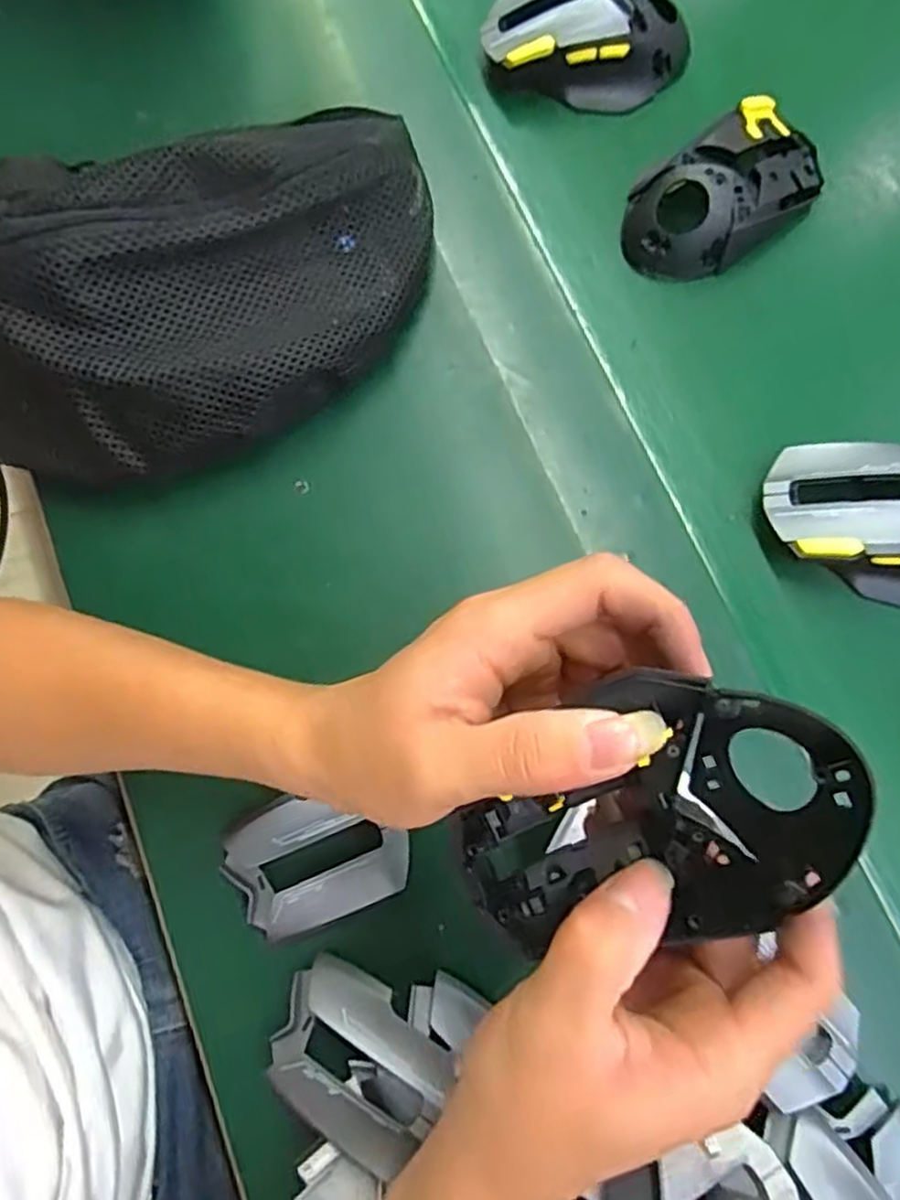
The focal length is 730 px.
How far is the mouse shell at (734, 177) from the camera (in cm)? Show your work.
Endpoints: (631, 267), (803, 132)
Physical size: about 11.9 cm
Size in pixels = sqrt((803 - 631)^2 + (267 - 132)^2) = 219 px
Distance from the camera = focal length * physical size / size in pixels = 730 * 11.9 / 219 = 39.7 cm
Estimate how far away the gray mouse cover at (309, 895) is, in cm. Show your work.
Endpoints: (219, 868), (409, 868)
Physical size: about 8.6 cm
Size in pixels = 409 - 219 = 190 px
Distance from the camera = focal length * physical size / size in pixels = 730 * 8.6 / 190 = 33.0 cm
